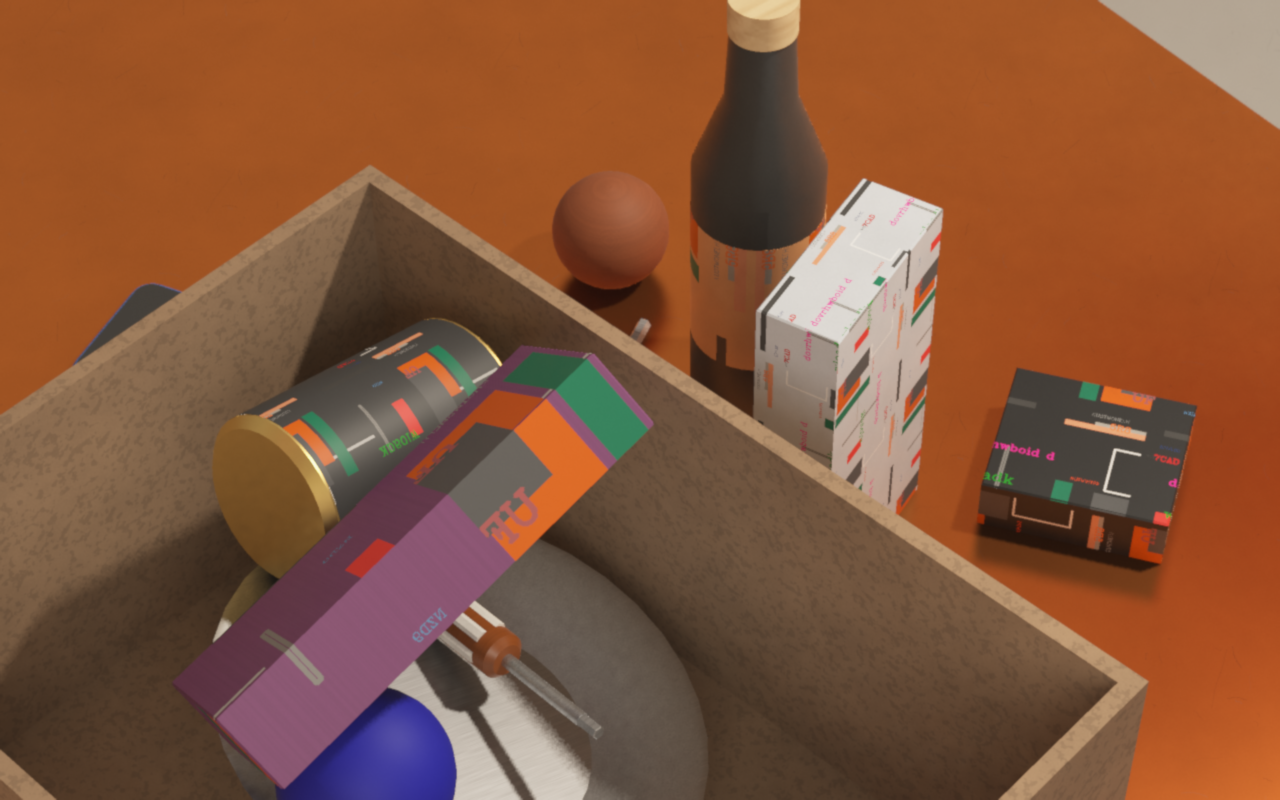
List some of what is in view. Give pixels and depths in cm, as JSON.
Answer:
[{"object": "box", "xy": [1087, 465], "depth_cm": 123.0}, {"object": "can", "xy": [339, 437], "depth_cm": 106.4}]

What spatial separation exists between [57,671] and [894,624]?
0.360m

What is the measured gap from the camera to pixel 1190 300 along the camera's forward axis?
4.393 ft

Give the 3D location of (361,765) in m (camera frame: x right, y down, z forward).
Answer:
(-0.099, 0.130, 0.983)

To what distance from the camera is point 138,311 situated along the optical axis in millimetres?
1330

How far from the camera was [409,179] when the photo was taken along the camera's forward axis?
140.5 centimetres

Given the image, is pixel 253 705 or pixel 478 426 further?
pixel 478 426

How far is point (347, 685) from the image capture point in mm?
960

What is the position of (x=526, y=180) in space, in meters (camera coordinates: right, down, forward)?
(-0.058, -0.111, 1.403)

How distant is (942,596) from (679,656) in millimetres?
200

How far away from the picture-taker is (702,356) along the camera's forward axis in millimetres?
1267

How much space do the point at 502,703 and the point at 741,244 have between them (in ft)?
0.752

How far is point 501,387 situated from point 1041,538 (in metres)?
0.316

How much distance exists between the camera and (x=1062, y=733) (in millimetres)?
1013

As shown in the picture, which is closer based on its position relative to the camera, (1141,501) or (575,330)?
(575,330)

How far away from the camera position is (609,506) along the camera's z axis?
116.1cm

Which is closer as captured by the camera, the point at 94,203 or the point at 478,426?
the point at 478,426

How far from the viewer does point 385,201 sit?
115.1 cm
